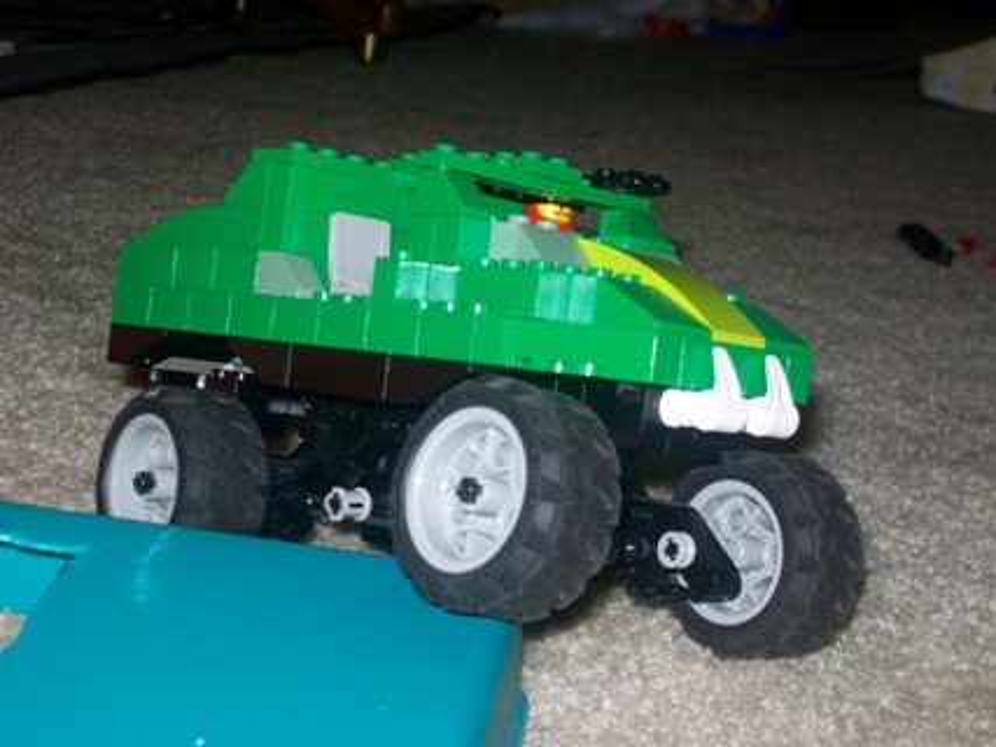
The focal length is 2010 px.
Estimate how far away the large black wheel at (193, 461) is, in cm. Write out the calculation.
Opposite edges: (98, 461), (268, 461)
Actual span ≈ 3.7 cm
Apparent span = 268 − 98 = 170 px
Distance from the camera = focal length × actual span / apparent span = 2010 × 3.7 / 170 = 43.7 cm
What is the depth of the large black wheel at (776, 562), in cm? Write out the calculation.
Opposite edges: (766, 452), (766, 659)
Actual span ≈ 4.4 cm
Apparent span = 659 − 452 = 207 px
Distance from the camera = focal length × actual span / apparent span = 2010 × 4.4 / 207 = 42.7 cm
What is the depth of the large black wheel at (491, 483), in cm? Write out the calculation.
Opposite edges: (504, 376), (504, 620)
Actual span ≈ 4.5 cm
Apparent span = 620 − 376 = 244 px
Distance from the camera = focal length × actual span / apparent span = 2010 × 4.5 / 244 = 37.1 cm
